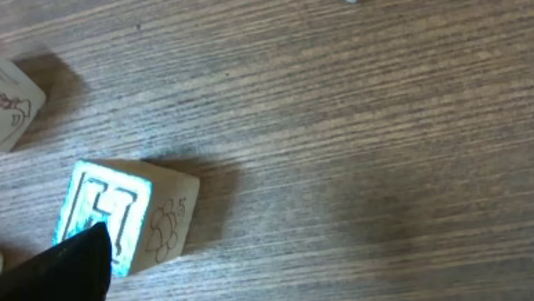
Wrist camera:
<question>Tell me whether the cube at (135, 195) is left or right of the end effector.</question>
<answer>left</answer>
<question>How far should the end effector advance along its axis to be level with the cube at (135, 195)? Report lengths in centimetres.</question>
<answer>4.0 centimetres</answer>
